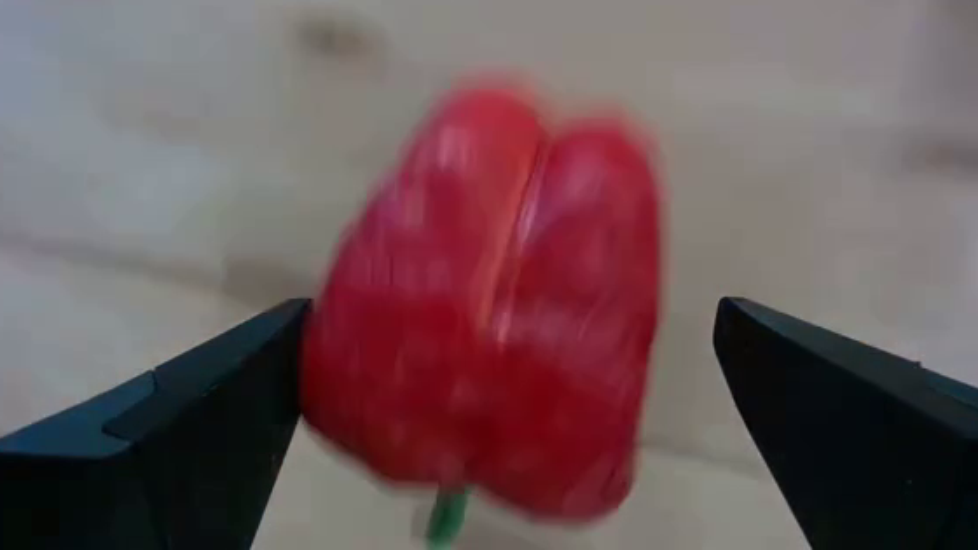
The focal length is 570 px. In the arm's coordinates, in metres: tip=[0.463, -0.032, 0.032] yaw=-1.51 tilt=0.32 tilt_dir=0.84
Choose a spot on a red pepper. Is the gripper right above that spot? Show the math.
Red pepper: at (484, 322)
Spot straight below the gripper: (531, 333)
Error right in the picture ~ -0.006 m
Error up in the picture ~ 0.007 m
Picture right, in the arm's axes = (cos(yaw), sin(yaw)) = (cos(-1.51), sin(-1.51)) = (0.061, -0.998)
Picture up, in the arm's axes = (-sin(yaw), cos(yaw)) = (0.998, 0.061)
Move = error right * picture right + error up * picture up = -0.006 * (0.061, -0.998) + 0.007 * (0.998, 0.061) = (0.007, 0.006) m
Target = tip + move = (0.463, -0.032) + (0.007, 0.006) = (0.470, -0.026) m
Distance to move = sqrt(0.007**2 + 0.006**2) = 0.009 m
Lined up (within 0.02 m)? 0.009 < 0.02, so yes
